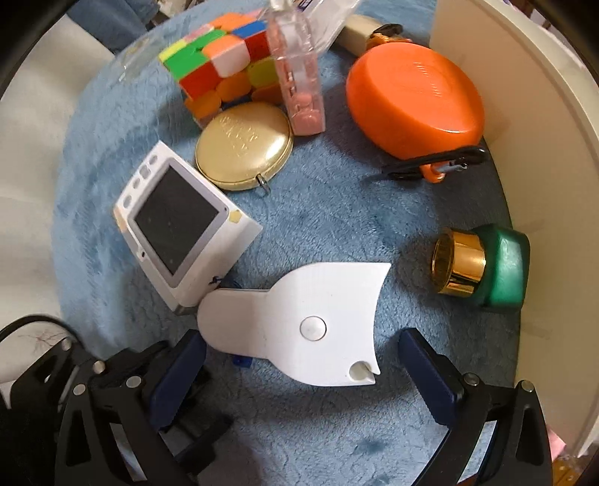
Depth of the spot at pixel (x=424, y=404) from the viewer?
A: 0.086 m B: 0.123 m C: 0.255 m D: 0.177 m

A

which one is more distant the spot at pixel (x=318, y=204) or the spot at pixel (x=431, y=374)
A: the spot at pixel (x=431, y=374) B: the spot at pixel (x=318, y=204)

B

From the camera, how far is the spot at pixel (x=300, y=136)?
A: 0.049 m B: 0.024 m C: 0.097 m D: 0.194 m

C

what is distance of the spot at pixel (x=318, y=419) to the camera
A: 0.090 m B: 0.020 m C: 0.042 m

A

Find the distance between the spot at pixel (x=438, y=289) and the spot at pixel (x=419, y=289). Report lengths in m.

0.009 m.

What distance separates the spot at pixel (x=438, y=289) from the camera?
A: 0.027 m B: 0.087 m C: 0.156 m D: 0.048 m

B

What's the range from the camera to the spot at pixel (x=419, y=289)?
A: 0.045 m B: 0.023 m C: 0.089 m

C

